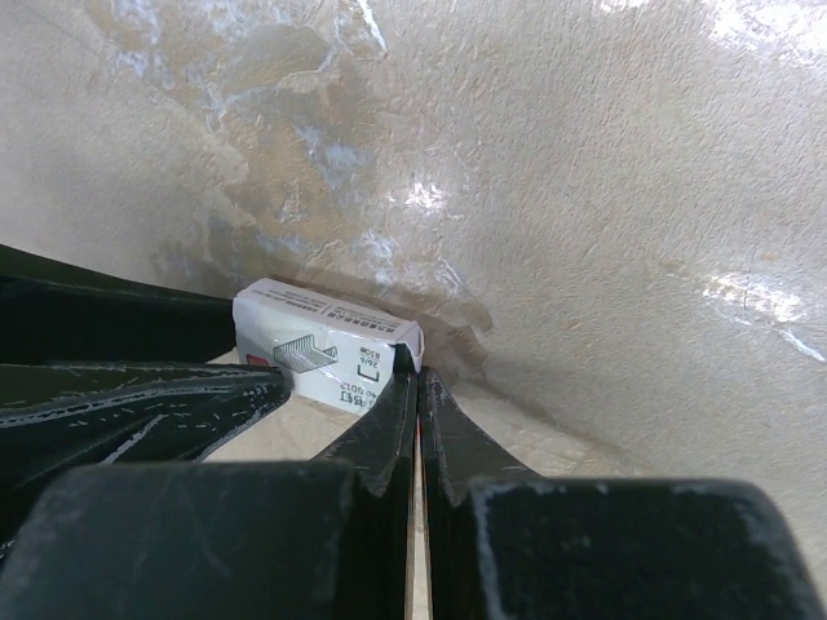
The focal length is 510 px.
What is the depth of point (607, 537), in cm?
3.1
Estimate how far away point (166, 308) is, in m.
0.148
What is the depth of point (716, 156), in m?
0.113
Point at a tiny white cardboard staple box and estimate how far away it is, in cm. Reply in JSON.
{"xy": [331, 345], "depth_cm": 14.6}
